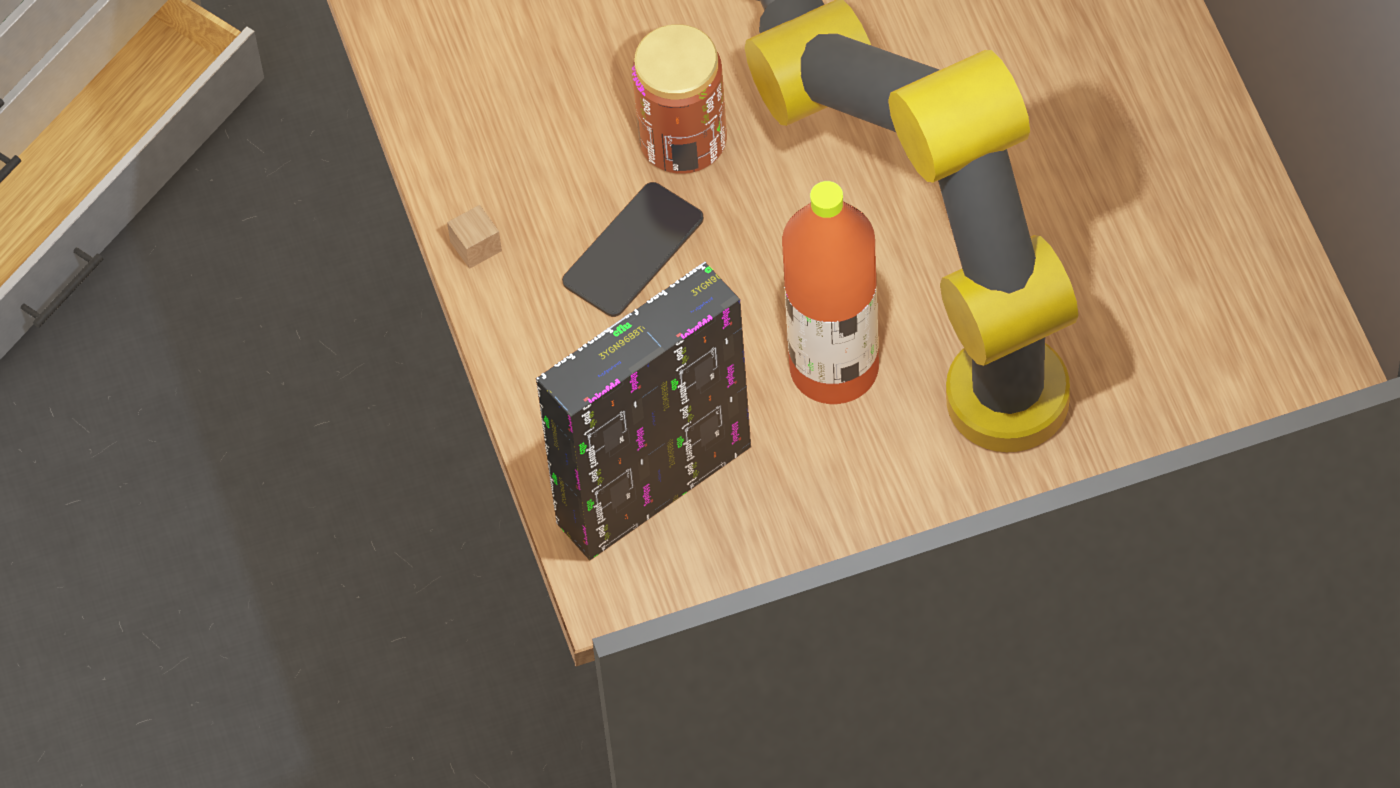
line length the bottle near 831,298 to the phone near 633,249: 0.33 m.
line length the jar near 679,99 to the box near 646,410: 0.40 m.
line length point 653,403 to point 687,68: 0.42 m.
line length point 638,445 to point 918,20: 0.66 m.
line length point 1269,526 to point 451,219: 0.91 m.
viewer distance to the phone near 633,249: 5.10 m.
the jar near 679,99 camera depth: 5.04 m.
